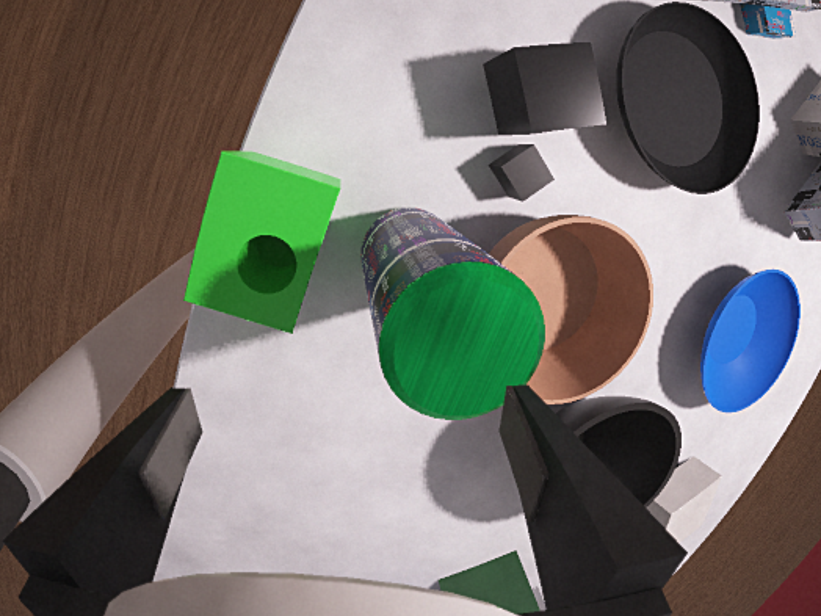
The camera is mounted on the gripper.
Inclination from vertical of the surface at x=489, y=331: 90 degrees
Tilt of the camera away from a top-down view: 21 degrees
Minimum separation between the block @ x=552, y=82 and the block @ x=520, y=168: 7 millimetres
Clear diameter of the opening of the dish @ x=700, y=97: 118 millimetres
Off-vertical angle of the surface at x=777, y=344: 42 degrees
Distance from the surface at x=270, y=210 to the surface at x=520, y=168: 130 millimetres
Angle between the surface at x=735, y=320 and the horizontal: 0 degrees
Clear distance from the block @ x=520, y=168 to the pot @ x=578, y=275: 11 millimetres
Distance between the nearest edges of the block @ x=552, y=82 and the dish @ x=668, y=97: 26 millimetres
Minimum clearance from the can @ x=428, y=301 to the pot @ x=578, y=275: 7 millimetres
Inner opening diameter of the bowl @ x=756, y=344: 116 millimetres
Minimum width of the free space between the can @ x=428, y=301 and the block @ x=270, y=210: 22 millimetres
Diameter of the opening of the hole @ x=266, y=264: 26 millimetres
